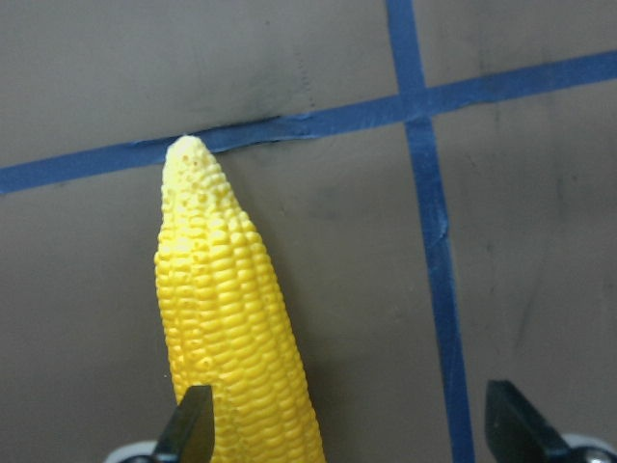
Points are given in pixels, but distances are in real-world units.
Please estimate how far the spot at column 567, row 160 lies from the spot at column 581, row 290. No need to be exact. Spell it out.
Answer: fifty-three millimetres
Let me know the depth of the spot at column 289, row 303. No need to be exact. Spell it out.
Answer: one hundred eighty-seven millimetres
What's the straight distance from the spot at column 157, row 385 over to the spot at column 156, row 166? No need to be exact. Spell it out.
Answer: ninety-seven millimetres
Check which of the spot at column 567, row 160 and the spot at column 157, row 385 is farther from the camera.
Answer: the spot at column 157, row 385
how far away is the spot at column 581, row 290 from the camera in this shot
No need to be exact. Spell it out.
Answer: one hundred seventy-nine millimetres
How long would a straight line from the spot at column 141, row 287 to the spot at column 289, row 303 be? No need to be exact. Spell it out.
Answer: sixty-four millimetres
